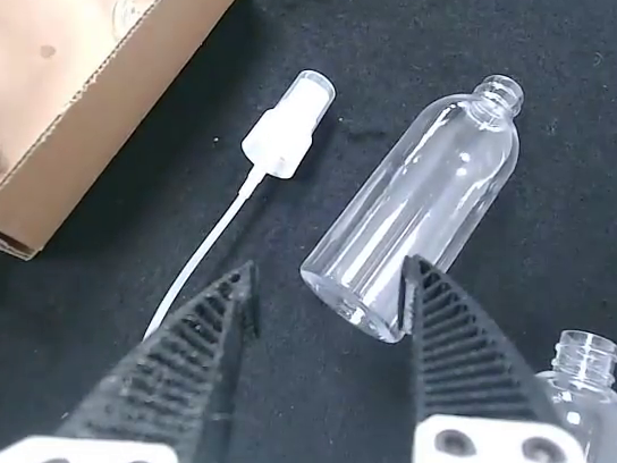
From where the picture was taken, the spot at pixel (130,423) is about 9 centimetres away.
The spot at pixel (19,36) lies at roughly 22 centimetres from the camera.
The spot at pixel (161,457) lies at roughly 8 centimetres from the camera.
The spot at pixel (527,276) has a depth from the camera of 20 centimetres.
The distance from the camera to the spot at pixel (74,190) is 19 centimetres.
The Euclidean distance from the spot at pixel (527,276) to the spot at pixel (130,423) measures 16 centimetres.
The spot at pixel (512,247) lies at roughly 20 centimetres from the camera.
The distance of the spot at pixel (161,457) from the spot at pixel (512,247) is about 17 centimetres.
